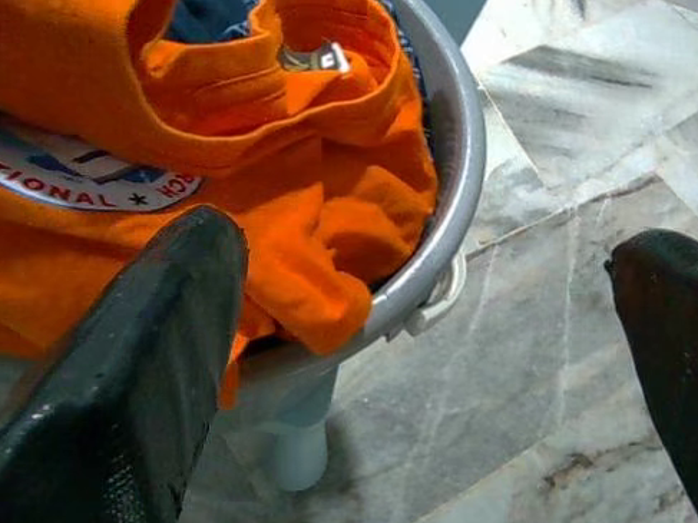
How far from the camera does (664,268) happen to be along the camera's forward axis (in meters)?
0.082

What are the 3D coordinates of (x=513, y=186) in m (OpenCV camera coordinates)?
(0.291, -0.131, 1.005)

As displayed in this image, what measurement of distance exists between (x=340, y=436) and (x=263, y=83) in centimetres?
63.9

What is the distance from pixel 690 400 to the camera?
0.252ft

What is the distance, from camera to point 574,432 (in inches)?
32.42

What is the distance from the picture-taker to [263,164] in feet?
0.736

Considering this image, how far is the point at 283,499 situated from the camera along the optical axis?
2.409 ft

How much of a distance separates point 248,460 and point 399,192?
574 millimetres

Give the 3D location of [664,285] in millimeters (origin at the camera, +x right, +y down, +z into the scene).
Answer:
(46, 4, 82)

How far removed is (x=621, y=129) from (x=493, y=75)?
0.272m

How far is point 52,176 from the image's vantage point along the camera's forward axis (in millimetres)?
178

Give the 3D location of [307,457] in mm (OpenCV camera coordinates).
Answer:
(-46, 221, 664)

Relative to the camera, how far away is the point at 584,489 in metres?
0.789

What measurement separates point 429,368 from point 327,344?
25.47 inches

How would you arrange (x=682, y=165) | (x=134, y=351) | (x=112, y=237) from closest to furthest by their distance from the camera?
(x=134, y=351)
(x=112, y=237)
(x=682, y=165)

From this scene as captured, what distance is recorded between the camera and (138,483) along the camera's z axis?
0.067 meters

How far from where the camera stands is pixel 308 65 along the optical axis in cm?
28.0

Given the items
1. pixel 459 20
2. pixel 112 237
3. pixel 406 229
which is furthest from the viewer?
pixel 459 20

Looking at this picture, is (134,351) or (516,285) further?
(516,285)

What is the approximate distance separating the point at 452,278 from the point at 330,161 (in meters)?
0.096

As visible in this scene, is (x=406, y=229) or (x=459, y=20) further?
(x=459, y=20)

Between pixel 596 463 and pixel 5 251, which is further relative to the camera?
pixel 596 463

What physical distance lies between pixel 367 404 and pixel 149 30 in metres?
0.681
